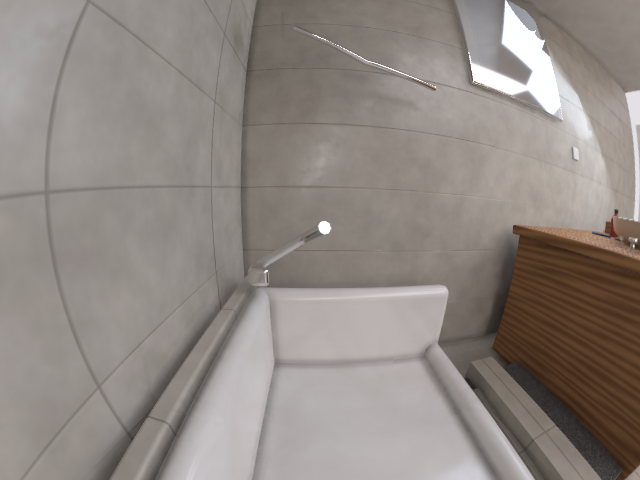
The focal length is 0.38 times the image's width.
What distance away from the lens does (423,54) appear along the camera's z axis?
0.974 m

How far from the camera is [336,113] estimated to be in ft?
3.419

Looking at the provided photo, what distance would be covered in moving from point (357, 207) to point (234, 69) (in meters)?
0.842

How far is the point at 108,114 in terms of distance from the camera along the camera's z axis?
0.259 m

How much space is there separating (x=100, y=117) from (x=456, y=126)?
1402mm

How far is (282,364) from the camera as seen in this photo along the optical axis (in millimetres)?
972

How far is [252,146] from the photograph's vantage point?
3.483 ft

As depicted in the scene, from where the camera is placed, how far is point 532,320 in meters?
0.868

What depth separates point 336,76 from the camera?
1.003 m

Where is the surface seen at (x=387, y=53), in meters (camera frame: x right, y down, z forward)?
(0.347, -0.960, 0.976)

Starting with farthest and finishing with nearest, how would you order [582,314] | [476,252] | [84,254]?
[476,252] > [582,314] > [84,254]

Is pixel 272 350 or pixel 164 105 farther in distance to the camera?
pixel 272 350

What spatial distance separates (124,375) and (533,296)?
1.550m

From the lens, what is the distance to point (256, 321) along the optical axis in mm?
723

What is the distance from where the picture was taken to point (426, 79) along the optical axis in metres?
1.006

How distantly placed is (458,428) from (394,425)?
0.754 feet

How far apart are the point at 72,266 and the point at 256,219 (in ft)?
3.026

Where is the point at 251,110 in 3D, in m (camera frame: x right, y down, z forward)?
(-0.326, -0.616, 1.026)

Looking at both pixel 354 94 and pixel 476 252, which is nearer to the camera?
pixel 354 94

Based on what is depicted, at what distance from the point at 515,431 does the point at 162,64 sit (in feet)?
5.029

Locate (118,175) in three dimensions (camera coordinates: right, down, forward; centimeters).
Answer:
(-35.1, -11.2, 31.6)

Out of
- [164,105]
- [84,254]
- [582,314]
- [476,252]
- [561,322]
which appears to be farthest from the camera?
[476,252]
